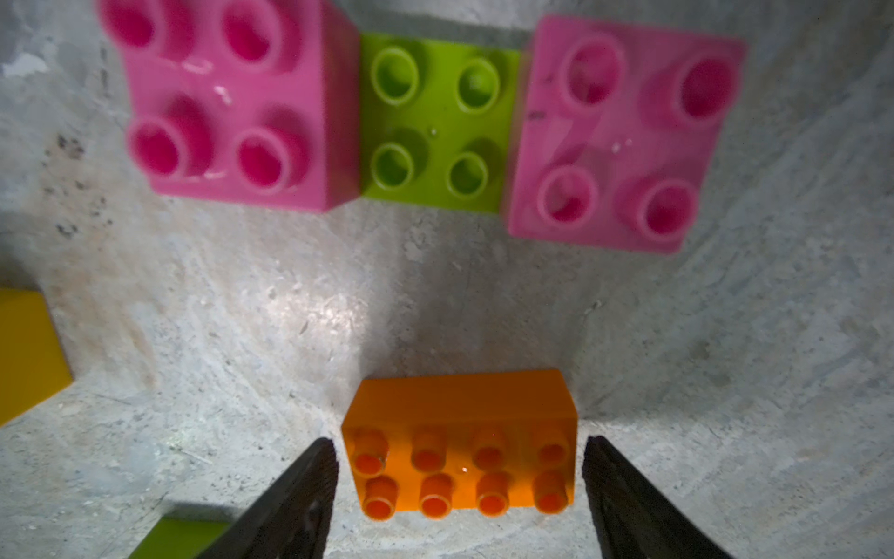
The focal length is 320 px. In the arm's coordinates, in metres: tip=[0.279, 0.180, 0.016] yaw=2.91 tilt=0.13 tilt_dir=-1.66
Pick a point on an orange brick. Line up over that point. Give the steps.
Orange brick: at (460, 451)
Where the gripper would land: (456, 455)
Offset right in the picture ≈ 0.000 m
Offset up in the picture ≈ 0.007 m
Picture right, in the arm's axes = (cos(yaw), sin(yaw)) = (cos(2.91), sin(2.91)) = (-0.973, 0.230)
Picture up, in the arm's axes = (-sin(yaw), cos(yaw)) = (-0.230, -0.973)
Move = offset right × picture right + offset up × picture up = 0.000 × (-0.973, 0.230) + 0.007 × (-0.230, -0.973) = (-0.002, -0.007) m
Target = tip + move = (0.279, 0.180) + (-0.002, -0.007) = (0.277, 0.173) m
Length of the move = √((-0.002)² + (-0.007)²) = 0.007 m
Already lined up (within 0.02 m)? 0.007 < 0.02, so yes
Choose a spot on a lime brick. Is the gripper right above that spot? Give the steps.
Lime brick: at (438, 126)
Where the gripper would land: (456, 455)
Offset right in the picture ≈ -0.005 m
Offset up in the picture ≈ 0.085 m
Picture right, in the arm's axes = (cos(yaw), sin(yaw)) = (cos(2.91), sin(2.91)) = (-0.973, 0.230)
Picture up, in the arm's axes = (-sin(yaw), cos(yaw)) = (-0.230, -0.973)
Move = offset right × picture right + offset up × picture up = -0.005 × (-0.973, 0.230) + 0.085 × (-0.230, -0.973) = (-0.015, -0.084) m
Target = tip + move = (0.279, 0.180) + (-0.015, -0.084) = (0.264, 0.096) m
Length of the move = √((-0.015)² + (-0.084)²) = 0.085 m
Lined up (within 0.02 m)? 0.085 ≥ 0.02, so no
